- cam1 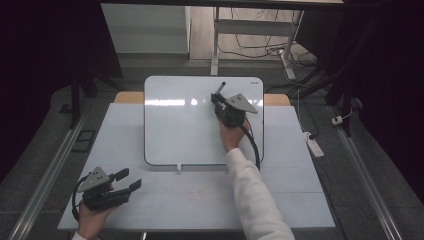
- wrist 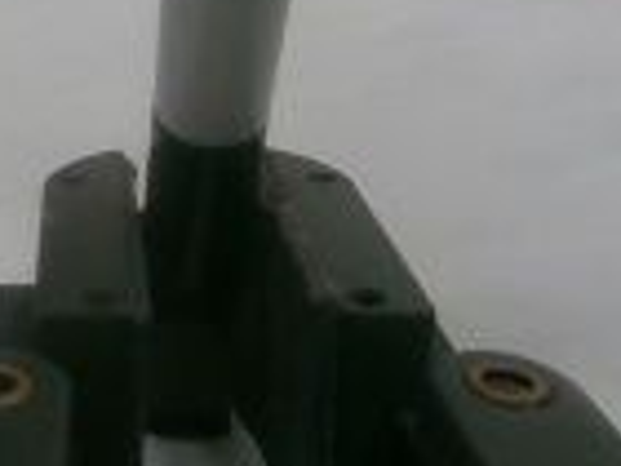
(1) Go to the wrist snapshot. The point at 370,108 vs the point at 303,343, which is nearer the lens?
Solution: the point at 303,343
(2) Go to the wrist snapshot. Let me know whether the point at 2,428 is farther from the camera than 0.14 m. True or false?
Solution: false
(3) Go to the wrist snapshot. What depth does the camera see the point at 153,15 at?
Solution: approx. 0.148 m
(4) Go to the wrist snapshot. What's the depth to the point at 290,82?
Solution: approx. 0.137 m
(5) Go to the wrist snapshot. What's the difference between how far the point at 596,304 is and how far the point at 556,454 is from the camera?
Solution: approx. 0.049 m
